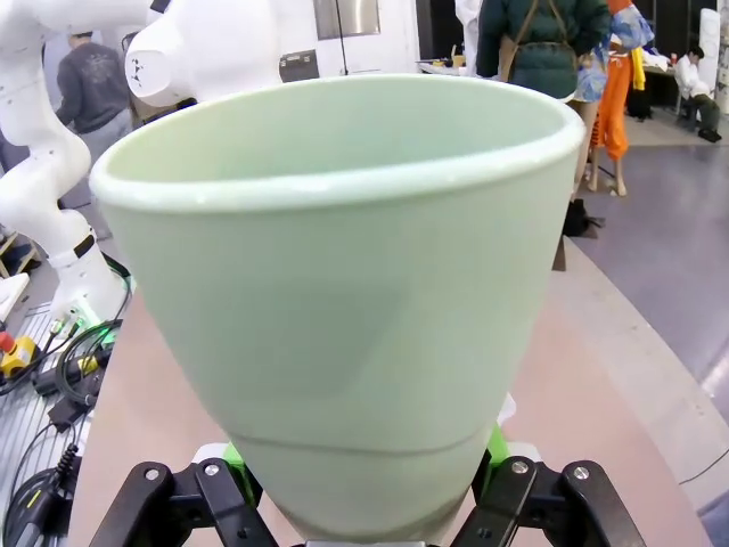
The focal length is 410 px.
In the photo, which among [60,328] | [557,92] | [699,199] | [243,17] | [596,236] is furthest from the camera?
[699,199]

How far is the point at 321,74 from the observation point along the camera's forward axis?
356.3 centimetres

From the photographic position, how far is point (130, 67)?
32.6 centimetres

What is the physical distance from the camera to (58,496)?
1.411 ft

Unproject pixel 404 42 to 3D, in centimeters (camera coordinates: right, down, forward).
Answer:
(39.4, -238.0, 354.5)

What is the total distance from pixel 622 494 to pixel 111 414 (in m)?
0.554

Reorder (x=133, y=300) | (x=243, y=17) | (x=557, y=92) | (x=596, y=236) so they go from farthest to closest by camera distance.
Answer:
(x=596, y=236), (x=557, y=92), (x=133, y=300), (x=243, y=17)

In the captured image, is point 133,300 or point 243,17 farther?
point 133,300

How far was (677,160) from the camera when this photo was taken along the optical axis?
2923 millimetres

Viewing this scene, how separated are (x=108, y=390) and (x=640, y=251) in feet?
7.966

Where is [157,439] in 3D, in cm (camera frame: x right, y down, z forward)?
(-22.5, 16.6, 39.0)

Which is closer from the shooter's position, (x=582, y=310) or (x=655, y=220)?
(x=582, y=310)

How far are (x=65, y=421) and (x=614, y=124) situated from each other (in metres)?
2.923

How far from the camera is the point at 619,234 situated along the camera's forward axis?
6.890ft

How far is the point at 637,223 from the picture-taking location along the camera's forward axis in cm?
216.9

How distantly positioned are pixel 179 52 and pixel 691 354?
6.465 feet

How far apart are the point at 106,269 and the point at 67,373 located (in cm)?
23.7

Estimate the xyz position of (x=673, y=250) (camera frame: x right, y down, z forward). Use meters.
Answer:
(1.801, -0.213, 1.930)

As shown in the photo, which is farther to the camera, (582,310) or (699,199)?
(699,199)

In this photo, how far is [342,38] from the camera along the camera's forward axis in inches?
132.22

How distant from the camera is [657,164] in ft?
9.311

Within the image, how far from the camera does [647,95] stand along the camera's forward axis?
12.105 ft

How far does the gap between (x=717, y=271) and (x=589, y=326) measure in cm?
108.9
